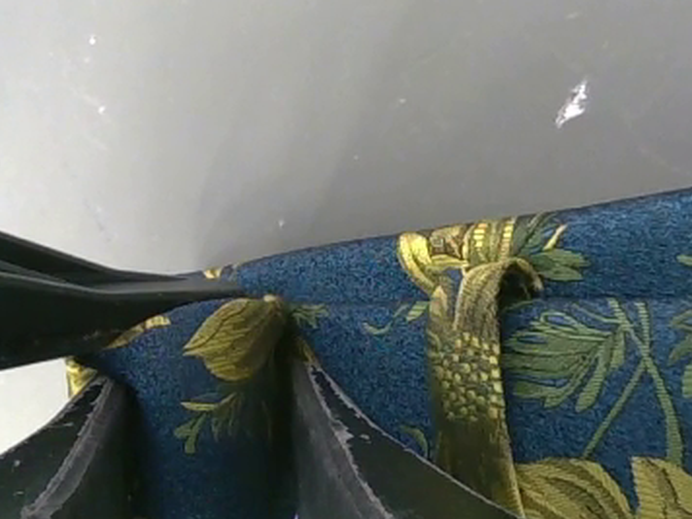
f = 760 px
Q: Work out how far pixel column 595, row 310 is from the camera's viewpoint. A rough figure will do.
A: about 11 centimeters
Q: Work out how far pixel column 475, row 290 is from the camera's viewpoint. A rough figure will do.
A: about 12 centimeters
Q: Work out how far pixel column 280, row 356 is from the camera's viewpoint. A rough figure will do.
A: about 14 centimeters
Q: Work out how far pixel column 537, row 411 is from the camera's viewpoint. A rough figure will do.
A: about 11 centimeters
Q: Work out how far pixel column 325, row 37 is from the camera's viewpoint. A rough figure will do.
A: about 15 centimeters
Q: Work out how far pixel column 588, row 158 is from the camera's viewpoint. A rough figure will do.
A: about 12 centimeters
